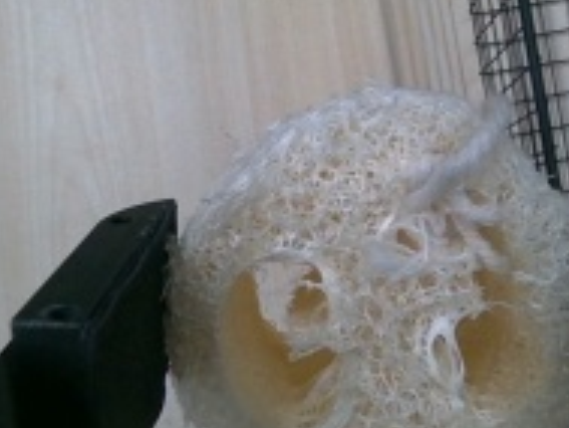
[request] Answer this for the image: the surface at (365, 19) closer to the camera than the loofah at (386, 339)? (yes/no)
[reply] no
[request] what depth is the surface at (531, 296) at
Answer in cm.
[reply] 7cm.
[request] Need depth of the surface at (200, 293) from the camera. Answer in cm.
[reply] Approximately 8cm.
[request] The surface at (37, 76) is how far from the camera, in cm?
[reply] 29cm from the camera.
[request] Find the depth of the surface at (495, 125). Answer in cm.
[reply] About 7cm.
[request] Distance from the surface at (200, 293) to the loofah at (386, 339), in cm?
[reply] About 2cm, straight-line.
